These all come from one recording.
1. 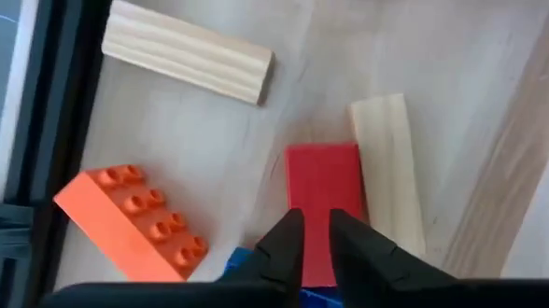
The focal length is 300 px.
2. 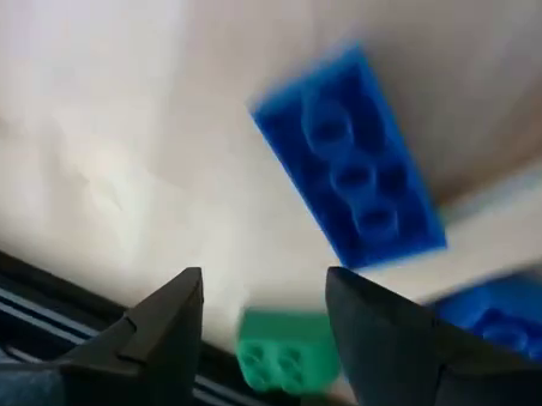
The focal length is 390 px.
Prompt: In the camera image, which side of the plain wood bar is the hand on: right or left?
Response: left

